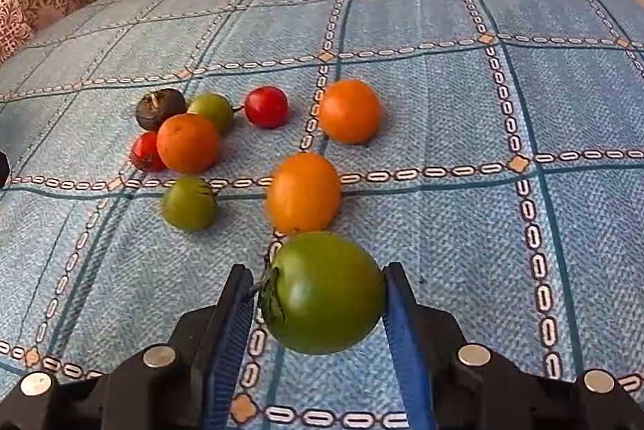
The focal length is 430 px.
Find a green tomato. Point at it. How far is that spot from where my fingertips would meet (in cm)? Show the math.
Where the fingertips would meet: at (319, 284), depth ≈ 12.9 cm
Green tomato: at (211, 105), depth ≈ 27.5 cm
Ahead = object depth - fingertip depth = 27.5 - 12.9 = 14.6 cm
Right of the fingertips ≈ -7.1 cm
Down from the fingertips ≈ -7.7 cm
Straight-line distance = √(ahead² + right² + down²) = √(14.6² + (-7.1)² + (-7.7)²) = 18.0 cm
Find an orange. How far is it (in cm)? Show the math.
Pixel: (303, 195)
Opposite edges: (266, 197), (340, 186)
Apparent size = √((340 - 266)² + (197 - 186)²) = 75 px
Actual size ≈ 3.6 cm
Depth = focal length · actual size / apparent size = 430 · 3.6 / 75 = 20.6 cm
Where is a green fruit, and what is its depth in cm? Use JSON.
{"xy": [322, 292], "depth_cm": 10.0}
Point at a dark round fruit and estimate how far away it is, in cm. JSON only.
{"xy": [157, 105], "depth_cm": 29.2}
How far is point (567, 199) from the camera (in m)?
0.19
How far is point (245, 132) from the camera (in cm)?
28.4
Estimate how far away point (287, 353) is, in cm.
17.2
